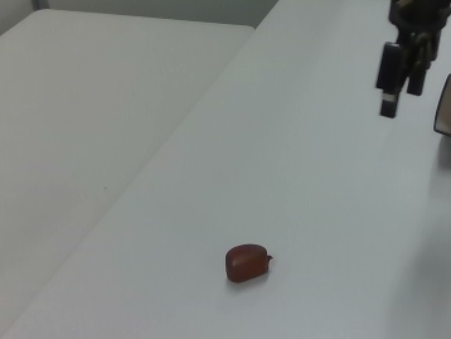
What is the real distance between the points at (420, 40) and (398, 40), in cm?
3.8
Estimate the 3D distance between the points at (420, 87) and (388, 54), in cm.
13.8
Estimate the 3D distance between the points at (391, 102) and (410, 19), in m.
0.108
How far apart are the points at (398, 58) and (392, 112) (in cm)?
8.5
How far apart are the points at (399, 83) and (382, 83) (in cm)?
2.5
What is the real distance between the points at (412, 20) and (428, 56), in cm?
9.0
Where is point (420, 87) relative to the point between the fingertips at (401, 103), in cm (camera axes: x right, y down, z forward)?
3.1, -2.6, 2.1
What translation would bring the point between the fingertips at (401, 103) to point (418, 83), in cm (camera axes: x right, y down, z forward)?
2.9, -3.1, 2.0
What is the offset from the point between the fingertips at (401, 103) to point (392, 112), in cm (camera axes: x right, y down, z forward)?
-2.1, 1.7, -4.3
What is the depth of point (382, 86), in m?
0.975
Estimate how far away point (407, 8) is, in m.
0.951
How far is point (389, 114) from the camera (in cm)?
100.6
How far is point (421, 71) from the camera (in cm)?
106.4
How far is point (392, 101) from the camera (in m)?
0.995
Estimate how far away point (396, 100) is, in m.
0.999
